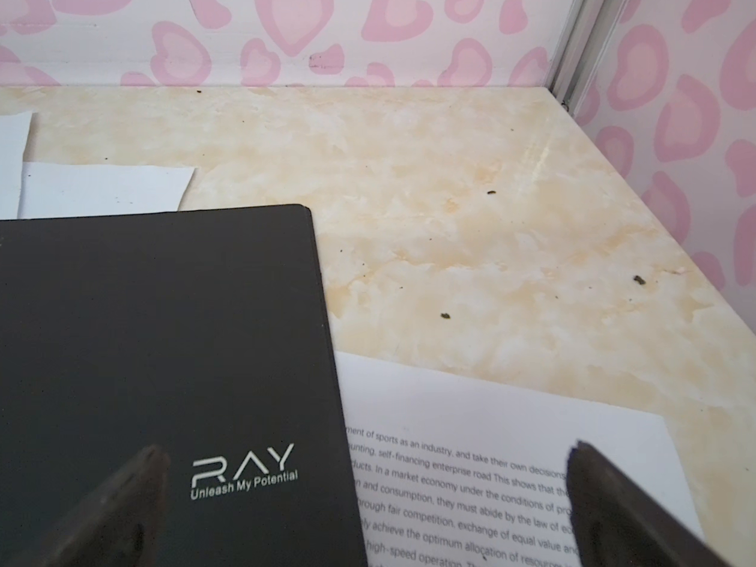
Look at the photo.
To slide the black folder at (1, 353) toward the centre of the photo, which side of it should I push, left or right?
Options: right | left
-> left
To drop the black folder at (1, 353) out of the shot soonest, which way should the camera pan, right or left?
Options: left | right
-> right
